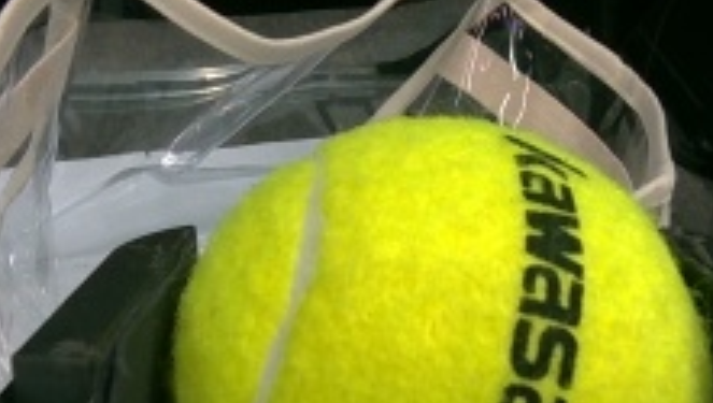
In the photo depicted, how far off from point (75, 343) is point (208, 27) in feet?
0.590

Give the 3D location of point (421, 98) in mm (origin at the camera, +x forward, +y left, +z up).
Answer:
(371, -34, 54)

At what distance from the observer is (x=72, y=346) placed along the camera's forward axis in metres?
0.068

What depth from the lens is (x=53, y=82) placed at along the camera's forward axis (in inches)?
9.80

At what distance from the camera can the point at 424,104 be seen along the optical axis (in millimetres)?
369

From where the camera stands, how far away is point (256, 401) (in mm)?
70

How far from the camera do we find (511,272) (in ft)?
0.221

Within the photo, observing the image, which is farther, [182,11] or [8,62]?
[182,11]

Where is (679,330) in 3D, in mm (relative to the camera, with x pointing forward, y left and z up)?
(73, -34, -14)

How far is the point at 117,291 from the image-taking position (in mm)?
80

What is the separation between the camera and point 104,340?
0.070 metres

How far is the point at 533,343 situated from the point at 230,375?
0.101 feet

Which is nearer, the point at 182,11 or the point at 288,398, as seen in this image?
the point at 288,398

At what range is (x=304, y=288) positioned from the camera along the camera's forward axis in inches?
2.74

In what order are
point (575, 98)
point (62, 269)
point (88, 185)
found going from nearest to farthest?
point (575, 98), point (62, 269), point (88, 185)

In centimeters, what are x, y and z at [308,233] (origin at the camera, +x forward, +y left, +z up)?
(7.3, 0.5, -0.3)

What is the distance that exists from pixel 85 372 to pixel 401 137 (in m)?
0.042

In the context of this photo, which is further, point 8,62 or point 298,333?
point 8,62

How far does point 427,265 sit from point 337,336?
0.011m

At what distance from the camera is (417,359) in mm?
65

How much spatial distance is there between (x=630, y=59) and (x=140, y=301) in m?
1.587

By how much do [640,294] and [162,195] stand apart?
0.361 metres

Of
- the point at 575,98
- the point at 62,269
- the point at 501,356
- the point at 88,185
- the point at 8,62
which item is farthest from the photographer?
the point at 88,185
